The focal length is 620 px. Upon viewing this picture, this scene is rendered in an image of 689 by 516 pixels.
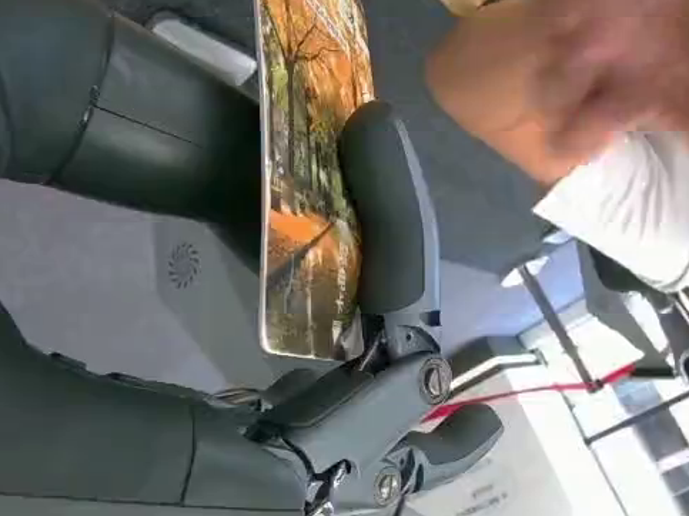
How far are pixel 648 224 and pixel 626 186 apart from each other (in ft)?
0.16

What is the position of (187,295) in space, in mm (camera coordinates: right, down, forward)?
(-306, 75, 1225)

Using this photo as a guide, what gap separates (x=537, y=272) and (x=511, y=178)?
1.36 m

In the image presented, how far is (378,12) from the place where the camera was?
1.51 metres

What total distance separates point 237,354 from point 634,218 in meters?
0.77

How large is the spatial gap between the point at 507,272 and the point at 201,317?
295.4cm

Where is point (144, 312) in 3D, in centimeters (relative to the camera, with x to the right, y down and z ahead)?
(-79.0, 22.0, 248.8)

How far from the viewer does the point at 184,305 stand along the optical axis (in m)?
1.23

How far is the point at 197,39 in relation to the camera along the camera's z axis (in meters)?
1.36

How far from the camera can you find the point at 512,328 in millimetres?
5011

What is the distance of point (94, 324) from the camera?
2.40 metres

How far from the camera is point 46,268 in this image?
197.6cm

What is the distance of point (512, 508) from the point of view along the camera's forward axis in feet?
14.27

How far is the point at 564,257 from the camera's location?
380.7 cm

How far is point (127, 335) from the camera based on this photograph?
8.585ft

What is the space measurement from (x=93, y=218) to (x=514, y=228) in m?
2.14

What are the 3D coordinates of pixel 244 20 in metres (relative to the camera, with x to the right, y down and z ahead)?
(-0.220, -0.527, 1.392)

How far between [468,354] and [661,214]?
14.436ft
